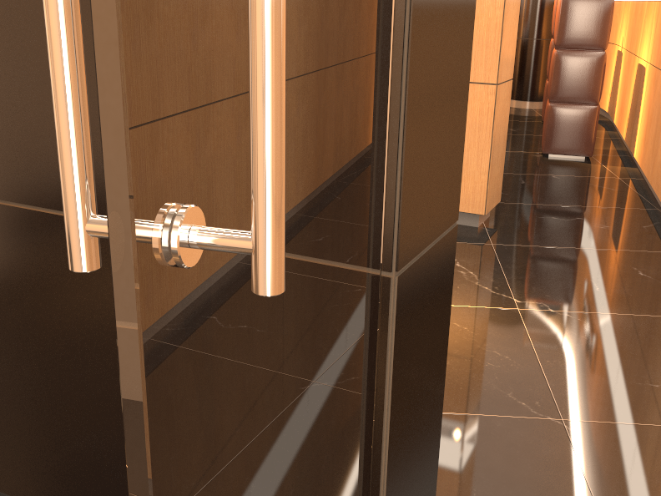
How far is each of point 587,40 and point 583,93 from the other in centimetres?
48

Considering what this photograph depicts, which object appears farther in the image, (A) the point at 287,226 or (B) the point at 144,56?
(A) the point at 287,226

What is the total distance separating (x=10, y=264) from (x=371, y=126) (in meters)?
1.11

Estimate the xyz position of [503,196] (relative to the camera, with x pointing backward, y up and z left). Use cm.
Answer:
(-564, 39, -132)

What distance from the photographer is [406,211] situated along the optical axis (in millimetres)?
1366

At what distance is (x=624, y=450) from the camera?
2.48m

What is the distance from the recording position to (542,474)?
2.34m

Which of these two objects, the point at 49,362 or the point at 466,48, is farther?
the point at 49,362

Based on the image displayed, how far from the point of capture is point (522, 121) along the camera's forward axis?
9.17 m

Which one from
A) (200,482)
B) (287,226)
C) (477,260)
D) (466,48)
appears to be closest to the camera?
(200,482)

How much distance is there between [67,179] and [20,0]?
1.23m

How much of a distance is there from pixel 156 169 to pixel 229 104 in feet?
0.43

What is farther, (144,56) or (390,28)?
(390,28)

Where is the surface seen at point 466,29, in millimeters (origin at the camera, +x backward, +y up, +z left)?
(-1521, 449, -279)

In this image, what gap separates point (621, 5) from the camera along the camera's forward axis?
9.04 m

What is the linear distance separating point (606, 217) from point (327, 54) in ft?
15.5

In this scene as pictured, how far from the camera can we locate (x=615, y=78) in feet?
29.3

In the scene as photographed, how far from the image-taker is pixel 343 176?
3.30 ft

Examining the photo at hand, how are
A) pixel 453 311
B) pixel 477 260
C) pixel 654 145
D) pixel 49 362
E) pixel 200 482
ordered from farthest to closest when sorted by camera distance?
pixel 654 145, pixel 477 260, pixel 453 311, pixel 49 362, pixel 200 482

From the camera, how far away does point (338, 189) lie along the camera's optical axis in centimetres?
99

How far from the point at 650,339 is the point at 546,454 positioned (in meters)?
1.15

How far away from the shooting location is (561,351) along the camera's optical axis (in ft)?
10.4

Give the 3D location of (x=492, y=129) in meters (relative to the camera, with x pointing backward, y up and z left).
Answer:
(-4.59, 0.74, -1.01)
